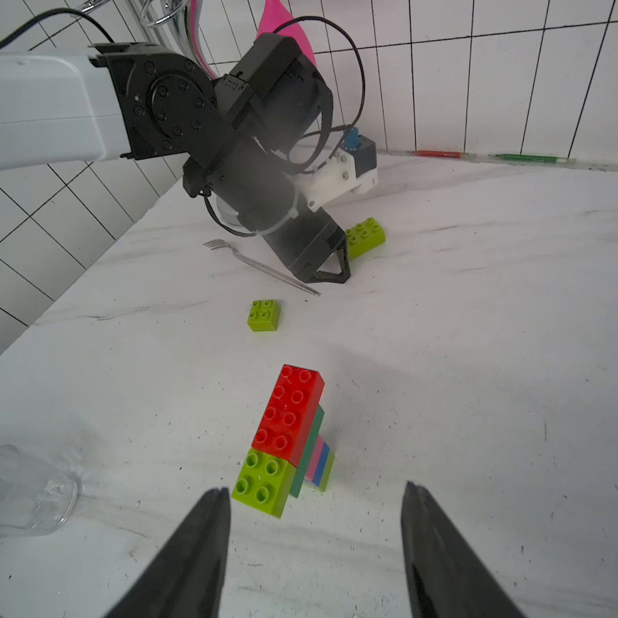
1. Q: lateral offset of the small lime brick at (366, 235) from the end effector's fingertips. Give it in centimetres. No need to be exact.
6 centimetres right or so.
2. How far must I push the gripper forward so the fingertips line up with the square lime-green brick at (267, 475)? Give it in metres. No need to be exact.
0.10 metres or so.
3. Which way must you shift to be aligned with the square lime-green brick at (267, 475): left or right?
Hmm, left.
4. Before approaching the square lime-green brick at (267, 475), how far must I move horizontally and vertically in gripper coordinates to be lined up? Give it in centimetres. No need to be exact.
You'd move 3 centimetres left and 10 centimetres down.
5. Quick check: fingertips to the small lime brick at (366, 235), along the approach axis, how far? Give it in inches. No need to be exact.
15 inches along the approach axis.
